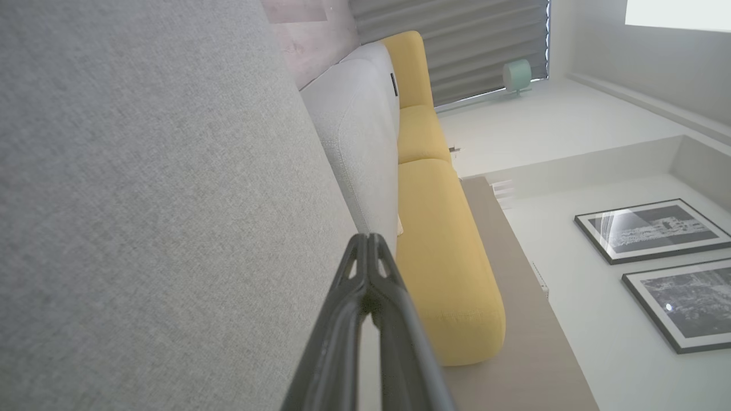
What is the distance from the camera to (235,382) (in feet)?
0.56

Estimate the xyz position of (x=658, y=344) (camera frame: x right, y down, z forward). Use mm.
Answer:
(1189, 515, 1064)

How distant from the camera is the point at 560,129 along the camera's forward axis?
221.5cm

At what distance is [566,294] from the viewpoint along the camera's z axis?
1355 mm

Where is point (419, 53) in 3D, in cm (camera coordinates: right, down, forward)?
(50.2, -152.8, 256.2)

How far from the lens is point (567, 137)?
2.06m

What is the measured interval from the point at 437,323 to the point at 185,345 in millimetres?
828

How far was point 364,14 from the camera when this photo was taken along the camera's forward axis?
10.174 ft

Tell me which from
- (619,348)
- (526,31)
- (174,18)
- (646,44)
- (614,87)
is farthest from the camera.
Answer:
(526,31)

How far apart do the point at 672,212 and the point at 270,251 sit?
2.29 meters

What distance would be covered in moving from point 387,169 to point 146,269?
0.88 m

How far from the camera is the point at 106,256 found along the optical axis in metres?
0.12

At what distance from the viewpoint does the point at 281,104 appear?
0.29m

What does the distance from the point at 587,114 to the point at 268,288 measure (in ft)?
9.81

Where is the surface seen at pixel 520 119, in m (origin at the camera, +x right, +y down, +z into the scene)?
(1.452, -0.927, 2.580)

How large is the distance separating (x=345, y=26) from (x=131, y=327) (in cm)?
310.3

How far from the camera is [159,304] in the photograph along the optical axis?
0.437 ft

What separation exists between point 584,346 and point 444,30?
10.934 ft

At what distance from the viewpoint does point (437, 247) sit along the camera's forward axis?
107.4cm

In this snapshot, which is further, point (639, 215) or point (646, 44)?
point (646, 44)

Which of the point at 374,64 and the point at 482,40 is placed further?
the point at 482,40

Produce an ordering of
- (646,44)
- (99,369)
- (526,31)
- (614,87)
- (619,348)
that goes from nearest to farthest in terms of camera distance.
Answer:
(99,369) < (619,348) < (646,44) < (614,87) < (526,31)

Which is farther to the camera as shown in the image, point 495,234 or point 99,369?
point 495,234
